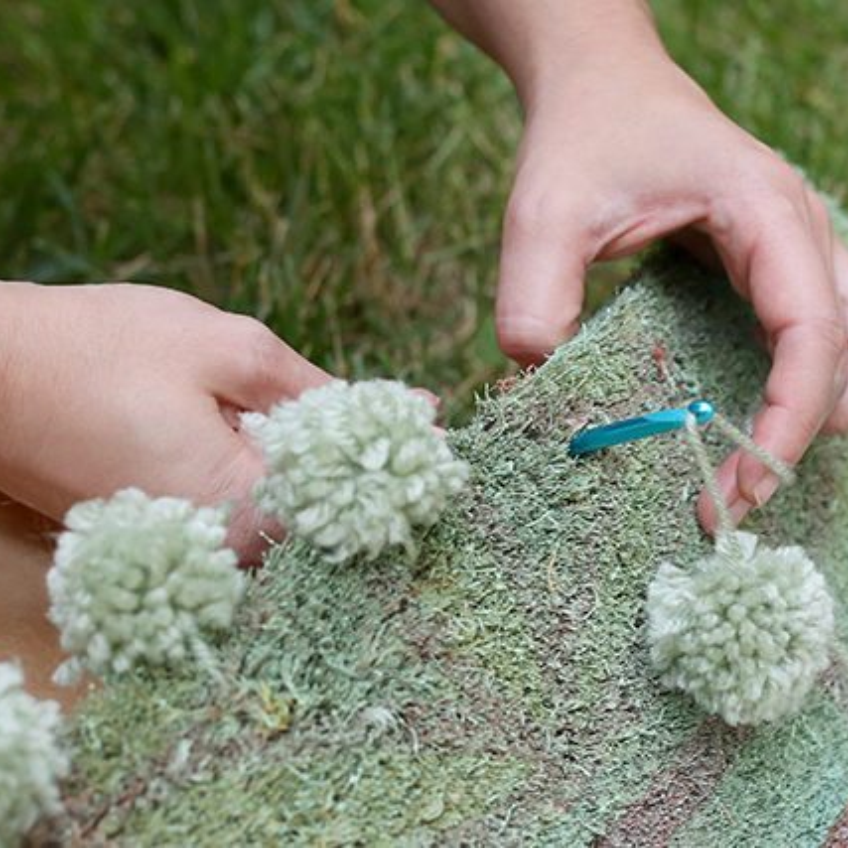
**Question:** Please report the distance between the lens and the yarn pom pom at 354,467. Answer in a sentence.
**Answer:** It's about 58.7 cm away.

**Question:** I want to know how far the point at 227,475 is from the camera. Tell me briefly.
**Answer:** About 64.0 cm from the camera.

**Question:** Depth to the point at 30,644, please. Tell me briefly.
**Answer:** Maybe 67.8 cm.

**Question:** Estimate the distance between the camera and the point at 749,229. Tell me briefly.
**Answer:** Around 72.1 cm.

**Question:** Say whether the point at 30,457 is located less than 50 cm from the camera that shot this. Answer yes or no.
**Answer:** no

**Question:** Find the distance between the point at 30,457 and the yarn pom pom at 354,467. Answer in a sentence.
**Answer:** I get 11.3 cm.

